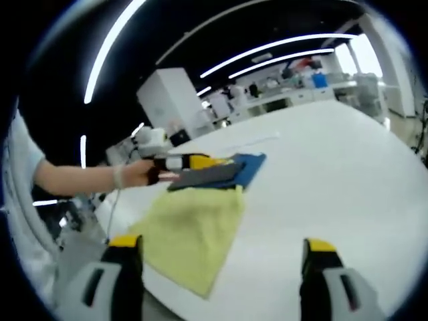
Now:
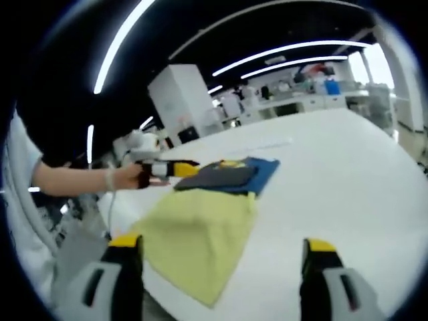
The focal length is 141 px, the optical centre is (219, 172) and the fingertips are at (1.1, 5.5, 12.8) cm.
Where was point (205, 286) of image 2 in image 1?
[199, 278]
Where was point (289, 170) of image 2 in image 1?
[276, 164]
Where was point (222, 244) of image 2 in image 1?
[213, 237]
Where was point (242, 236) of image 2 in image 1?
[231, 228]
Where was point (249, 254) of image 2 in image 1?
[239, 245]
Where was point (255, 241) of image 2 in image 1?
[243, 233]
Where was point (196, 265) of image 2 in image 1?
[190, 259]
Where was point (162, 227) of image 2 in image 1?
[158, 226]
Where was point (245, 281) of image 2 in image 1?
[237, 274]
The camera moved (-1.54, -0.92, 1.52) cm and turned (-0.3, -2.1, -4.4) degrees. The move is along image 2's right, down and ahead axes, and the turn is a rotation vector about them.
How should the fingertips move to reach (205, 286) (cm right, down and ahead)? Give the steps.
Match in image 1: (199, 278)
Lens distortion: too large to triangulate
Depth ~ 15.1 cm
Right of the camera ~ -2.0 cm
Down from the camera ~ 16.4 cm
Offset = (right, down, depth) - fingertips = (-2.0, 16.4, 15.1) - (1.1, 5.5, 12.8) = (-3.1, 10.9, 2.3) cm
Would the fingertips close on that exact spot? no
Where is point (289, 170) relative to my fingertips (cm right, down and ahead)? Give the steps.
Match in image 1: (276, 164)
Lens distortion: small
Without the rotation = (276, 164) rotated by (0.3, 2.1, 4.4) degrees = (283, 168)
Disparity in x = 283 - 289 = -6 px, too small to triangulate
Depth ~ 32.8 cm
Right of the camera ~ 17.7 cm
Down from the camera ~ -0.3 cm
Offset = (right, down, depth) - fingertips = (17.7, -0.3, 32.8) - (1.1, 5.5, 12.8) = (16.6, -5.8, 20.0) cm
Would the fingertips close on that exact spot? no
